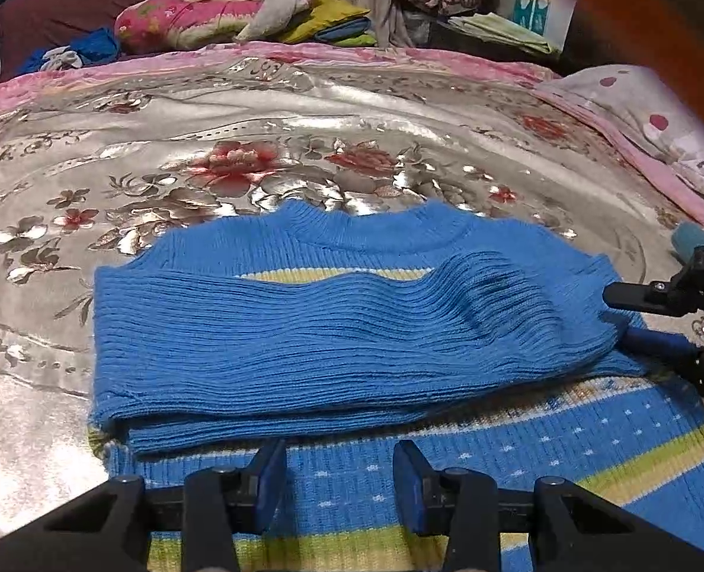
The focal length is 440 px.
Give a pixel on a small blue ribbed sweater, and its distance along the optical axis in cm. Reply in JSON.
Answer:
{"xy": [337, 320], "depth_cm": 21.2}

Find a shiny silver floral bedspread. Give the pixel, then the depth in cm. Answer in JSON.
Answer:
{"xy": [41, 232], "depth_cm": 29.6}

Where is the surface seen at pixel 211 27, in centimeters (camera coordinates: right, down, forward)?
(-47.2, -91.9, 129.8)

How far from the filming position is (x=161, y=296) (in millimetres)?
217

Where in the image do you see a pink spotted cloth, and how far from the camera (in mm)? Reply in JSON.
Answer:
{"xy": [645, 131], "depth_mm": 654}

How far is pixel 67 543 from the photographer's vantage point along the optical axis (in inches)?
2.12

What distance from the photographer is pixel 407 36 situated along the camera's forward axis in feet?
5.783

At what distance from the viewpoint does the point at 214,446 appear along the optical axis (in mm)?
169

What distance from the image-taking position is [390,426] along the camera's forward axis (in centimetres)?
18.8

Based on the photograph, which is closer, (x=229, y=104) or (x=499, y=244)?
(x=499, y=244)

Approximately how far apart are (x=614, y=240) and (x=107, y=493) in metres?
0.465

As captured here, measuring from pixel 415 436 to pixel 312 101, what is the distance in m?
0.496

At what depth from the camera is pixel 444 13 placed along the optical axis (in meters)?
1.580

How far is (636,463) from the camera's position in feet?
0.616

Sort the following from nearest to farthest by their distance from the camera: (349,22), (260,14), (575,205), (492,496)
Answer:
(492,496)
(575,205)
(260,14)
(349,22)

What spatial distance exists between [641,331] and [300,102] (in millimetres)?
485

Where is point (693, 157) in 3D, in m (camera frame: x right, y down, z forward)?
(0.577, -0.244, 0.566)

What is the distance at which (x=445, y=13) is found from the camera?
5.198 ft

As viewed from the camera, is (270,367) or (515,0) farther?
(515,0)

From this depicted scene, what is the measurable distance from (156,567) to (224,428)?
6.3 centimetres
